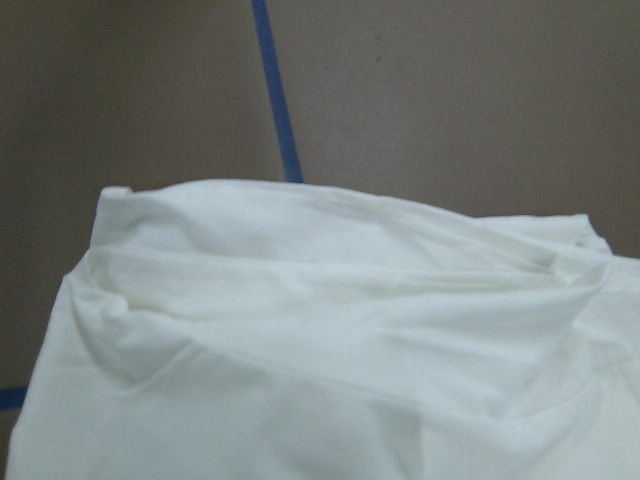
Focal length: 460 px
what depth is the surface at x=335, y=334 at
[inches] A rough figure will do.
9 in

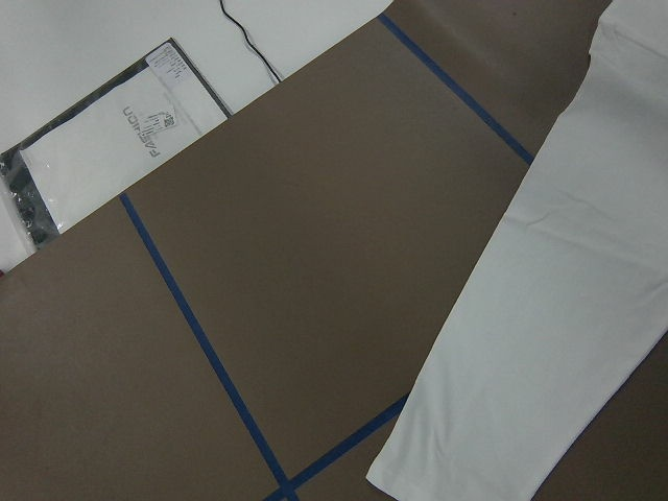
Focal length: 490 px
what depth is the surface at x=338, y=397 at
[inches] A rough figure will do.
19 in

